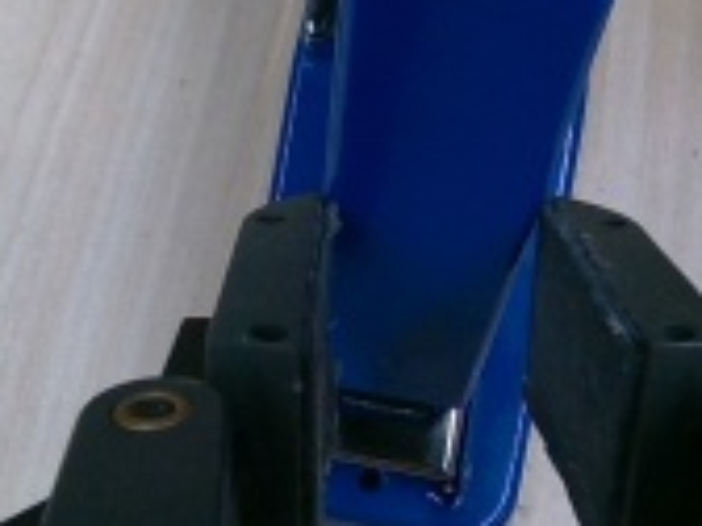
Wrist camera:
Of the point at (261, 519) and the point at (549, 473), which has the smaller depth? The point at (261, 519) sits closer.
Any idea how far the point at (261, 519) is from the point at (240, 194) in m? Straight line: 0.102 m.
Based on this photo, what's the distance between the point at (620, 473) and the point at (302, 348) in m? It comes to 0.030 m.
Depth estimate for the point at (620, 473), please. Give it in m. The depth is 0.080 m.
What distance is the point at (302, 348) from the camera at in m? 0.078 m.
